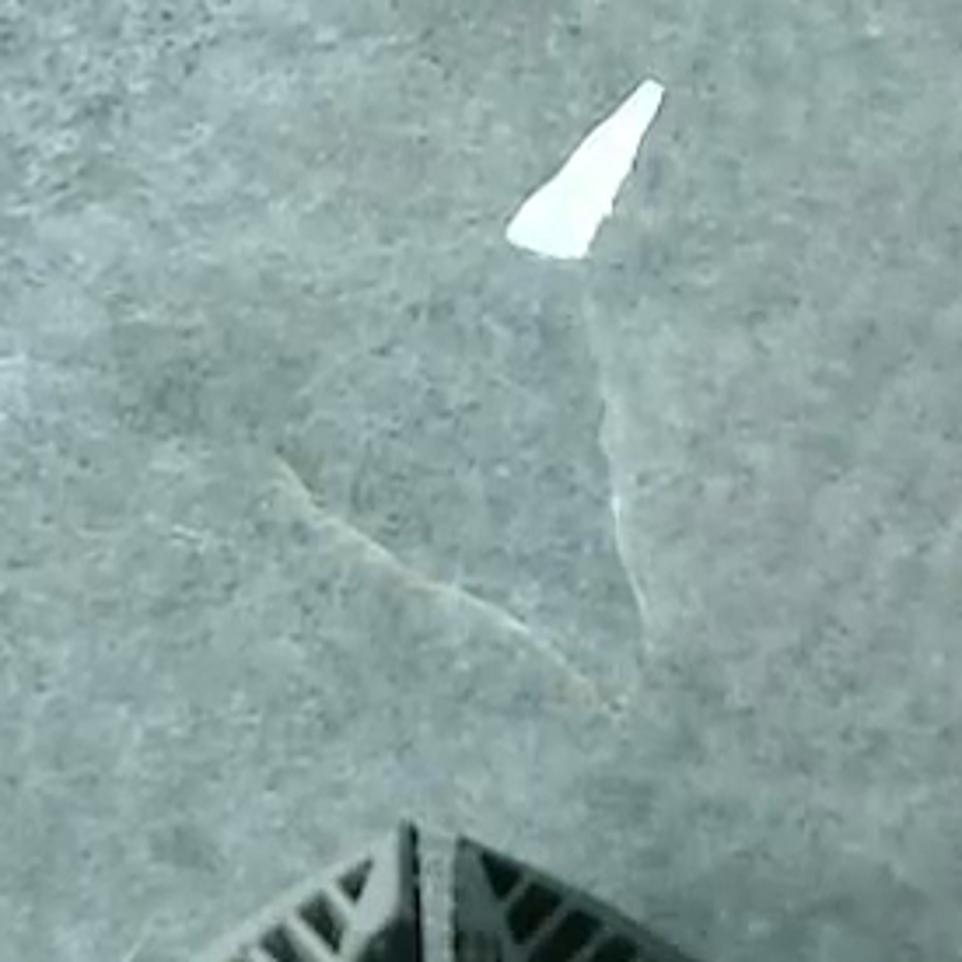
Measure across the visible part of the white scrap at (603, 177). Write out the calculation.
True span ~ 2.1 cm
Opposite edges: (532, 254), (653, 123)
Apparent span = sqrt((653 - 532)**2 + (254 - 123)**2) = 178 px
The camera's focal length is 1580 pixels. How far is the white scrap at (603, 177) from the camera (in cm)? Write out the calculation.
Distance from the camera = focal length * true span / apparent span = 1580 * 2.1 / 178 = 18.6 cm
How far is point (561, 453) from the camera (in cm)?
16.9
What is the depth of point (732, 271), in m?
0.174
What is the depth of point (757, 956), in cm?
15.4
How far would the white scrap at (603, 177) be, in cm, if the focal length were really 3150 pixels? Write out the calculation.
Distance from the camera = focal length * true span / apparent span = 3150 * 2.1 / 178 = 37.2 cm
